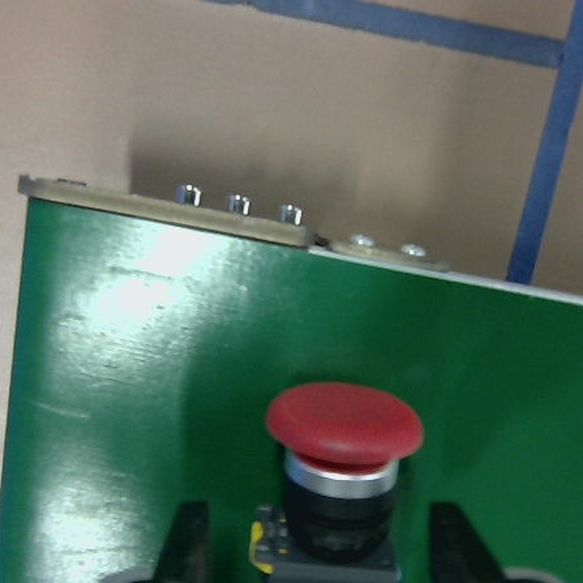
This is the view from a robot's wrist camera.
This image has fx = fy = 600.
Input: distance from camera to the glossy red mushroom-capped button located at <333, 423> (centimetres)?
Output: 15.3 centimetres.
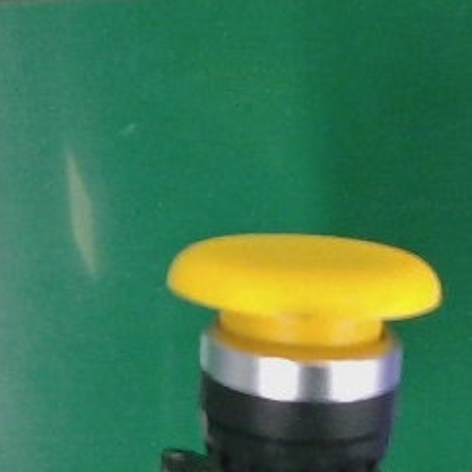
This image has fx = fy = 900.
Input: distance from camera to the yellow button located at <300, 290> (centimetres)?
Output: 14.1 centimetres.
